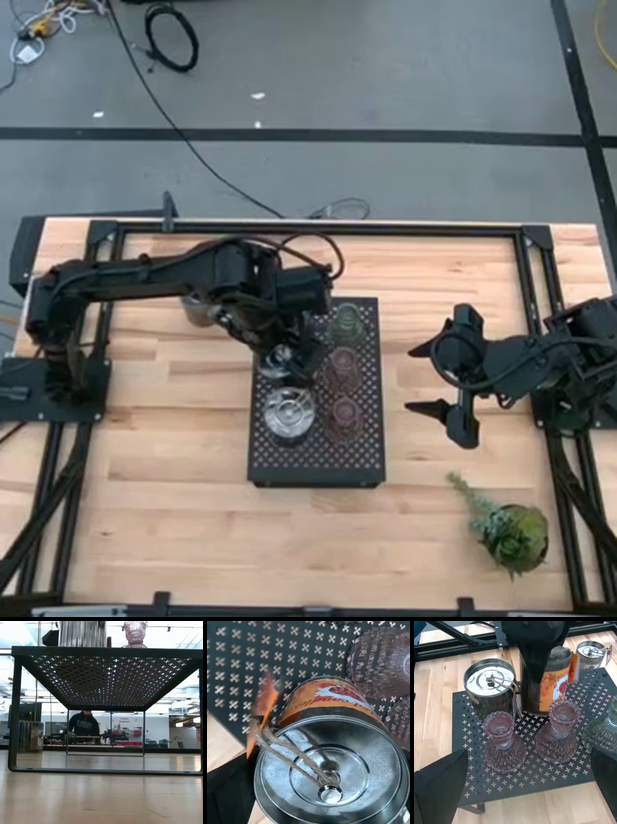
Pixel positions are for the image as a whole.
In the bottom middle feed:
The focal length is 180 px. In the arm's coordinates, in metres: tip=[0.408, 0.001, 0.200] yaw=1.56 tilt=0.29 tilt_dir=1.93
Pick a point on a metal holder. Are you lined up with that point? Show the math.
Metal holder: at (332, 761)
Going straight down, the gripper lands at: (327, 756)
Error right in the picture: about -0.006 m, ignoring height (the point only appears right of the landing spot because of the viewpoint)
Error up in the picture: about 0.008 m, ignoring height (the point only appears below the landing spot because of the viewpoint)
Picture right, in the arm's axes = (cos(yaw), sin(yaw)) = (cos(1.56), sin(1.56)) = (0.011, 1.000)
Picture up, in the arm's axes = (-sin(yaw), cos(yaw)) = (-1.000, 0.011)
Move = error right * picture right + error up * picture up = -0.006 * (0.011, 1.000) + 0.008 * (-1.000, 0.011) = (-0.008, -0.006) m
New position = tip + move = (0.408, 0.001) + (-0.008, -0.006) = (0.400, -0.005) m
Distance to move = sqrt((-0.008)^2 + (-0.006)^2) = 0.010 m
Lined up (within 0.02 m)? 0.010 < 0.02, so yes
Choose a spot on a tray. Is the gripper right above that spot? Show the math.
Tray: at (214, 671)
Going straight down, the gripper lands at: (327, 756)
Error right in the picture: about -0.072 m
Error up in the picture: about 0.051 m
Picture right, in the arm's axes = (cos(yaw), sin(yaw)) = (cos(1.56), sin(1.56)) = (0.011, 1.000)
Picture up, in the arm's axes = (-sin(yaw), cos(yaw)) = (-1.000, 0.011)
Move = error right * picture right + error up * picture up = -0.072 * (0.011, 1.000) + 0.051 * (-1.000, 0.011) = (-0.052, -0.071) m
New position = tip + move = (0.408, 0.001) + (-0.052, -0.071) = (0.356, -0.070) m
Distance to move = sqrt((-0.052)^2 + (-0.071)^2) = 0.088 m
Lined up (within 0.02 m)? 0.088 >= 0.02, so no
